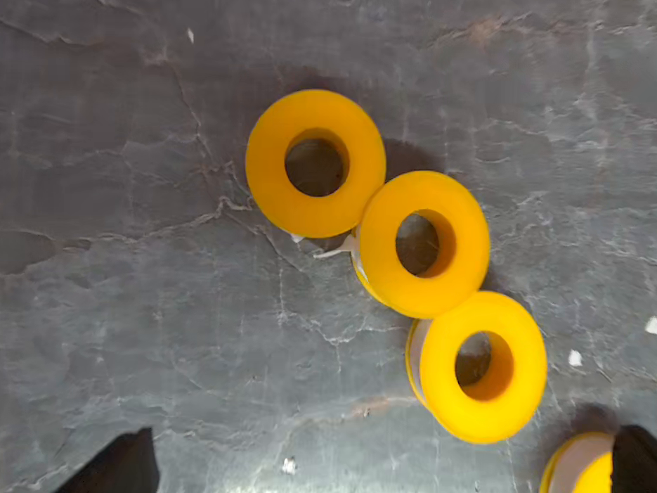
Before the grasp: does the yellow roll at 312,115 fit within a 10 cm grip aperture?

yes

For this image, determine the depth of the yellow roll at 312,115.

Depth: 19.7 cm.

